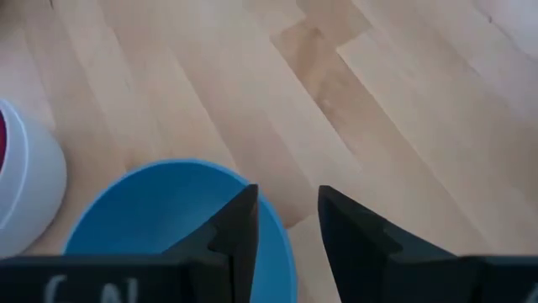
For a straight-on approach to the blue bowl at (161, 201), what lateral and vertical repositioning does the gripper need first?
93 millimetres left, 53 millimetres down
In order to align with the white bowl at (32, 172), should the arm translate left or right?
left
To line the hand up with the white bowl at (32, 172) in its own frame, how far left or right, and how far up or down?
202 millimetres left, 37 millimetres down
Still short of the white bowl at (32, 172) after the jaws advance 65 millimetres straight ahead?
yes
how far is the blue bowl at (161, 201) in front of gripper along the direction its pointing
around 85 millimetres
